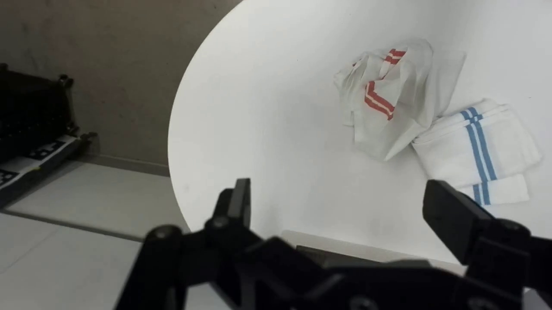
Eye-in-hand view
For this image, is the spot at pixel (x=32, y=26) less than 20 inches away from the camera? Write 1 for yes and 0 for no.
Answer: 0
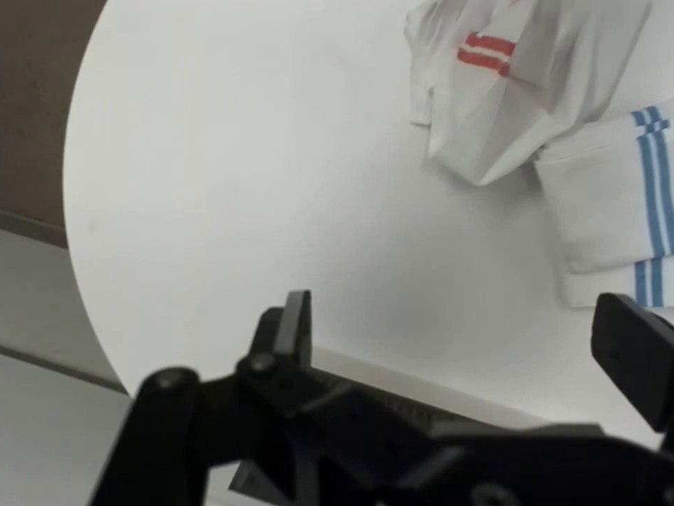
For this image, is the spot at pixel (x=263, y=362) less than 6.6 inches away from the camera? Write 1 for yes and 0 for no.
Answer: 1
